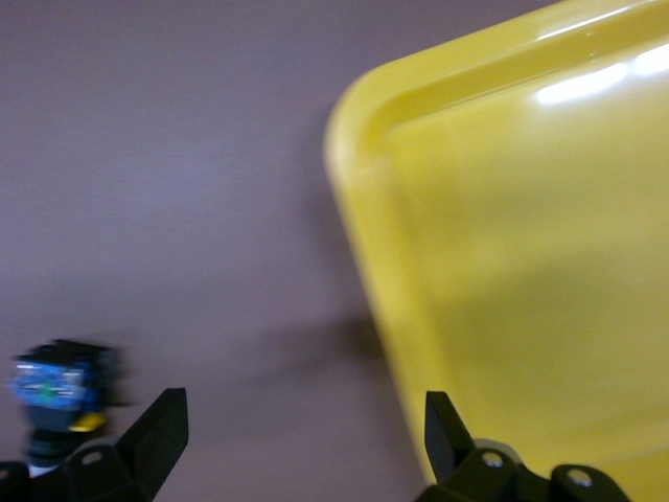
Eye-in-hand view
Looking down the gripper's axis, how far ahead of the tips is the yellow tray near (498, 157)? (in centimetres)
About 5.4 cm.

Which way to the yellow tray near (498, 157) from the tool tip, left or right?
Right.

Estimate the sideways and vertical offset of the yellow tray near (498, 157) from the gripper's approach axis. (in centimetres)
9.4 cm right and 10.3 cm up.

